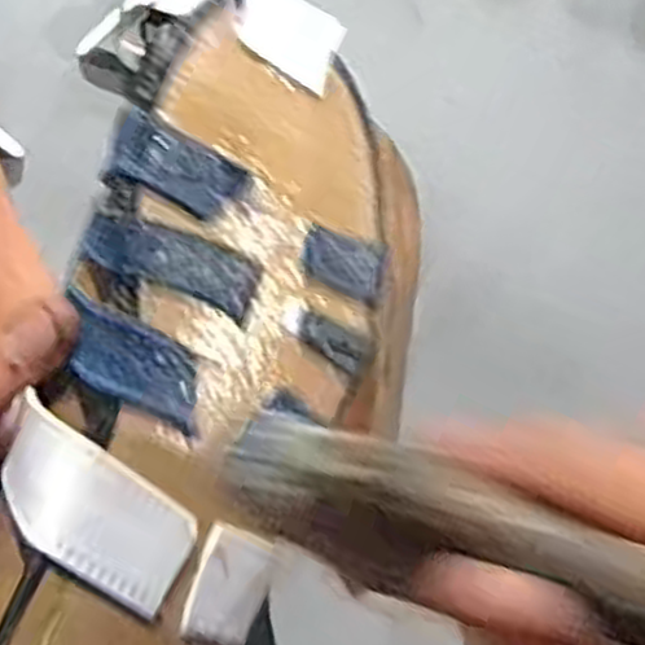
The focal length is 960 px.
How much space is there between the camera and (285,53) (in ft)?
0.93

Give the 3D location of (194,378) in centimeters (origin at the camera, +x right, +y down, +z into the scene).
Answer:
(-3.4, 1.4, 25.4)

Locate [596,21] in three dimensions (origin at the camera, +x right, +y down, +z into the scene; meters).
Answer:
(0.216, -0.239, 0.742)

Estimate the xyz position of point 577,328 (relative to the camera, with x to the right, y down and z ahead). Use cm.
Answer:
(19.0, 0.1, 73.9)

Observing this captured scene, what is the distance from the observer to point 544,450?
0.18m

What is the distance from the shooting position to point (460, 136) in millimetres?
757

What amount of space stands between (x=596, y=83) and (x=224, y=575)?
59.5 cm

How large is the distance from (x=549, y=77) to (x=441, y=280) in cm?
18.4

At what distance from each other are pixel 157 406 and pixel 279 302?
47 mm

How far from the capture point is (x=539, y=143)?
748 mm

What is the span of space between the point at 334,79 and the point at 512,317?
0.47 metres

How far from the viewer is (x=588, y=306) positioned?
0.74 m

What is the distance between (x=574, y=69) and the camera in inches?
29.33

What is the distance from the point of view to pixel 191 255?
0.26 m

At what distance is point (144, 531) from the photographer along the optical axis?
9.70 inches

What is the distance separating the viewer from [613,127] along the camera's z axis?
2.434ft
